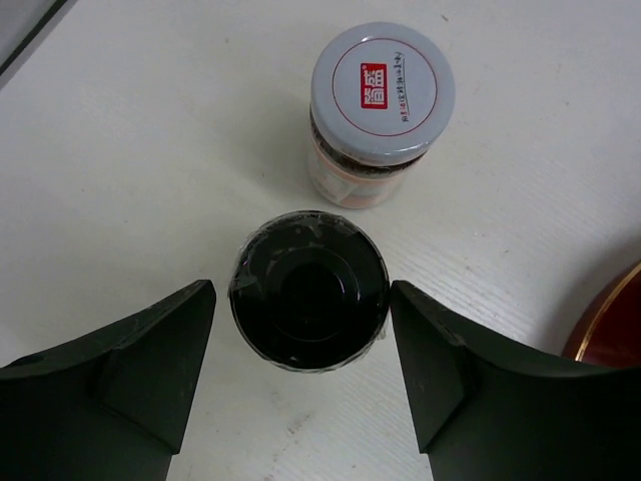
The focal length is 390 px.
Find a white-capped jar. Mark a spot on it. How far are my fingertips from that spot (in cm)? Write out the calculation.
Where the fingertips would meet: pixel (300, 289), depth ≈ 14.9 cm
White-capped jar: pixel (380, 95), depth ≈ 16.1 cm
Forward = object depth - fingertip depth = 16.1 - 14.9 = 1.2 cm
Right of the fingertips ≈ 3.2 cm
Down from the fingertips ≈ -7.9 cm
Distance = √(forward² + right² + down²) = √(1.2² + 3.2² + (-7.9)²) = 8.6 cm
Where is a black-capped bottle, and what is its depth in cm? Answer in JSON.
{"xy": [309, 291], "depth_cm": 13.0}
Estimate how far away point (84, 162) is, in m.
0.251
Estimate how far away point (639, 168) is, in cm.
26.1
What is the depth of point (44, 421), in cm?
6.0
